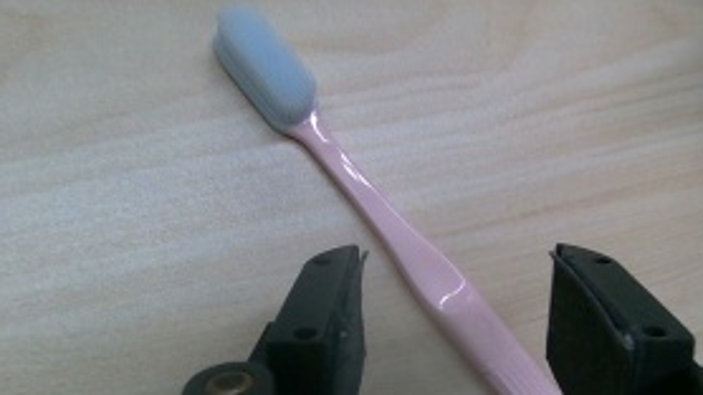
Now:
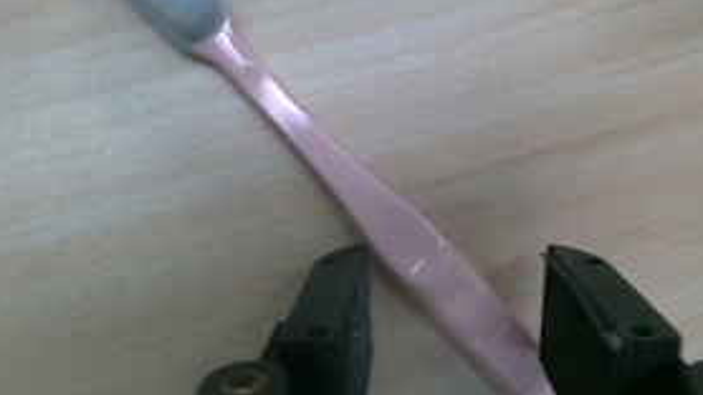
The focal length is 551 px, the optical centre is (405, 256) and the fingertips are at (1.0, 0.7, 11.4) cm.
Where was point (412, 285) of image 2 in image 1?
[441, 314]
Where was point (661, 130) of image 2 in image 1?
[636, 195]
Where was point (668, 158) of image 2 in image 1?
[643, 216]
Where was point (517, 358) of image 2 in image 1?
[523, 379]
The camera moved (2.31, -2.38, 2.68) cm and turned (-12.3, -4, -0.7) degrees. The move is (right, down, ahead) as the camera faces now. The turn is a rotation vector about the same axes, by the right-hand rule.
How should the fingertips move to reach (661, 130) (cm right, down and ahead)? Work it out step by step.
Match in image 1: (636, 195)
Lens distortion: small
Corrected for the turn = (636, 195) rotated by (12.3, 4, 0.7) degrees = (697, 69)
Disparity in y = 69 - 130 = -61 px
Pixels from centre = 69 - 256 = -187 px
Depth = (focal length * move down - pixels from centre * move ahead) / disparity = (551 * (-2.38) - (-187) * 2.68) / (-61) = (-1311.38 - (-501.16)) / (-61) = -810.22 / (-61) = 13.3 cm
Right of the camera = (x - centre x) * depth / focal length = (661 - 405) * 13.3 / 551 = 6.2 cm
Down from the camera = (y - centre y) * depth / focal length = (130 - 256) * 13.3 / 551 = -3.0 cm
Offset = (right, down, depth) - fingertips = (6.2, -3.0, 13.3) - (1.0, 0.7, 11.4) = (5.2, -3.7, 1.9) cm
If I closed now, would that point be between the fingertips? no
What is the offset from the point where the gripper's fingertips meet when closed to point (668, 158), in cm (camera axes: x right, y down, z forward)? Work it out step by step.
Match in image 1: (643, 216)
Lens distortion: small
Corrected for the turn = (643, 216) rotated by (12.3, 4, 0.7) degrees = (702, 93)
Disparity in y = 93 - 158 = -65 px
Pixels from centre = 93 - 256 = -163 px
Depth = (focal length * move down - pixels from centre * move ahead) / disparity = (551 * (-2.38) - (-163) * 2.68) / (-65) = (-1311.38 - (-436.84)) / (-65) = -874.54 / (-65) = 13.5 cm
Right of the camera = (x - centre x) * depth / focal length = (668 - 405) * 13.5 / 551 = 6.4 cm
Down from the camera = (y - centre y) * depth / focal length = (158 - 256) * 13.5 / 551 = -2.4 cm
Offset = (right, down, depth) - fingertips = (6.4, -2.4, 13.5) - (1.0, 0.7, 11.4) = (5.4, -3.1, 2.1) cm
If I closed now, would that point be between the fingertips? no
